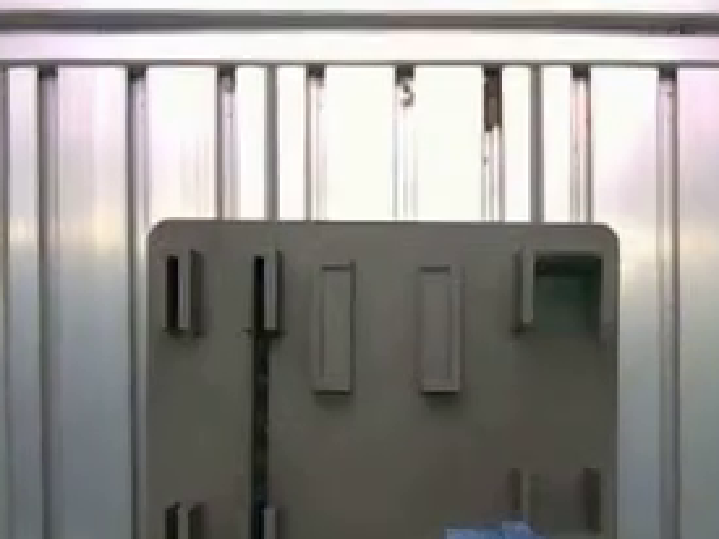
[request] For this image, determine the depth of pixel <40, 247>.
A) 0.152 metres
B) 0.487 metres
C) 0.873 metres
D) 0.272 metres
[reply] B
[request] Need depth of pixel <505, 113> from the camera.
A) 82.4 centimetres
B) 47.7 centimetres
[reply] B
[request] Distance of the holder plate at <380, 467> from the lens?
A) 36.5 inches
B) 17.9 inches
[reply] B
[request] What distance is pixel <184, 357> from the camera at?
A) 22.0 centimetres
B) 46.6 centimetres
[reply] B
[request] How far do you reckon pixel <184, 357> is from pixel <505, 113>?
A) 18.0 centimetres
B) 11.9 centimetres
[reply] A
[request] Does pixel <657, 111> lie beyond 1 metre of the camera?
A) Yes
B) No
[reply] B
